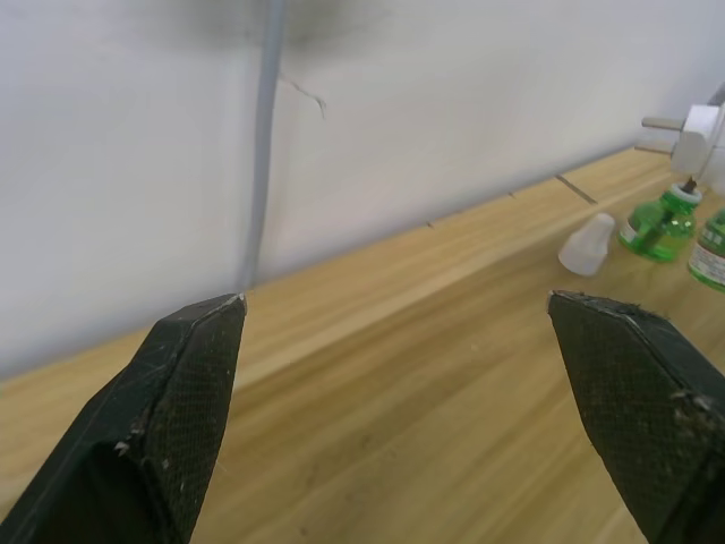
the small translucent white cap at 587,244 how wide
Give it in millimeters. 26 millimeters
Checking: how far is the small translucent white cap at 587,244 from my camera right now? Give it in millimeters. 301 millimeters
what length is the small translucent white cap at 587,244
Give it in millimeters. 44 millimeters
